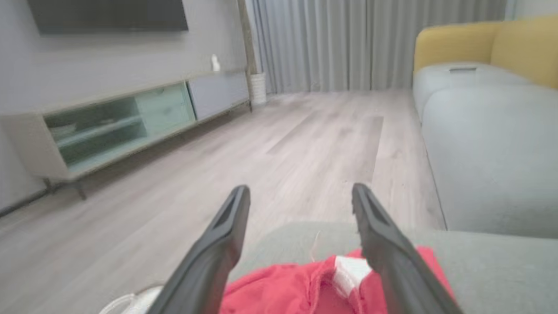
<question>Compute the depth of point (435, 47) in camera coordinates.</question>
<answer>roughly 234.0 centimeters</answer>
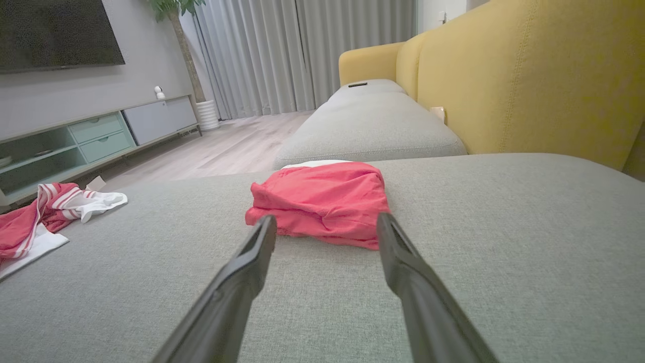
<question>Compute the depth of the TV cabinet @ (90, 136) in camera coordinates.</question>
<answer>roughly 185.3 centimeters</answer>
